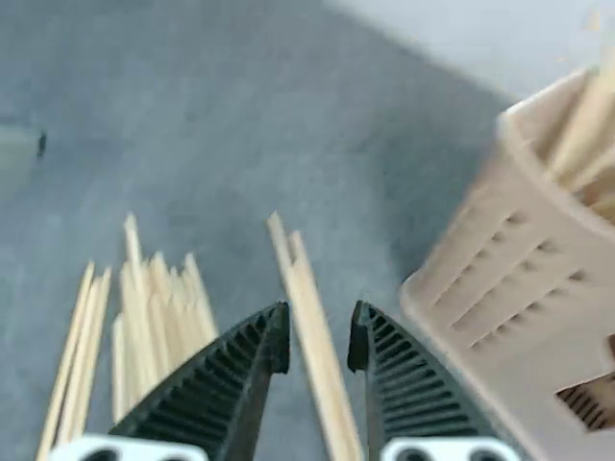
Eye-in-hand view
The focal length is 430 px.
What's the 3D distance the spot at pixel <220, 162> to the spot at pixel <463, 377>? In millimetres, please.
224 mm
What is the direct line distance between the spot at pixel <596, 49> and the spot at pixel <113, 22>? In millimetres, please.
416 mm
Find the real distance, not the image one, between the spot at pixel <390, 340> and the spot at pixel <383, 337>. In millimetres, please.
3 mm
